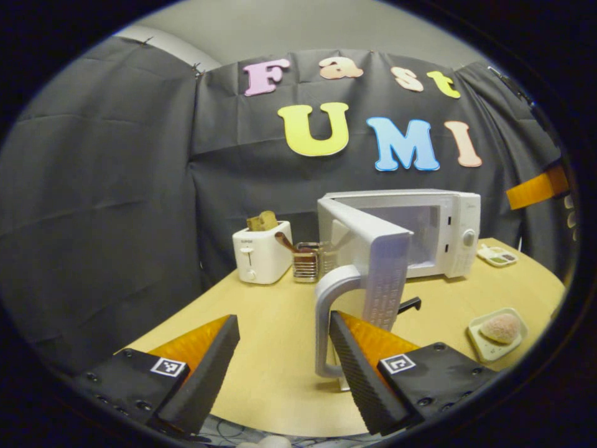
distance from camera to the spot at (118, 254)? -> 513 millimeters.
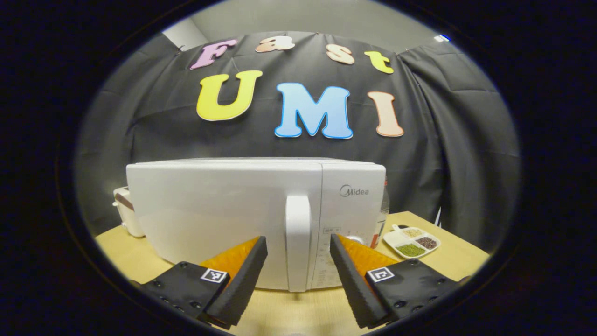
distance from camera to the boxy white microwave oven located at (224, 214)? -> 148 millimeters.
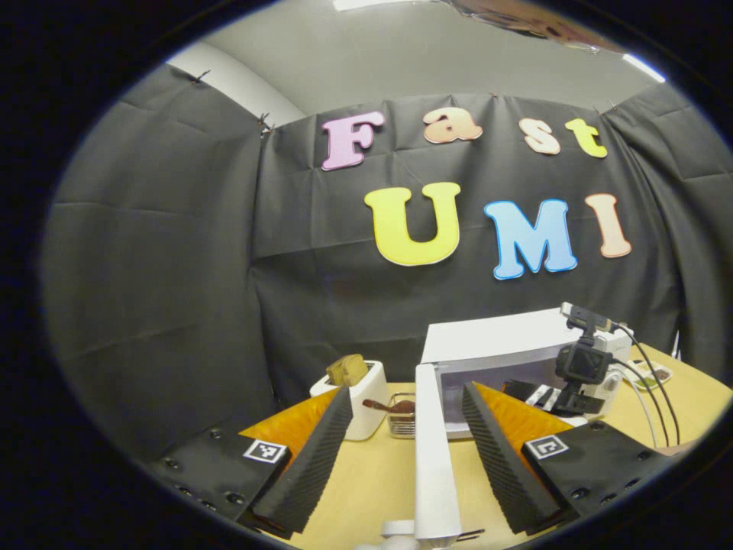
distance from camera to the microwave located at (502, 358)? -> 353 millimeters.
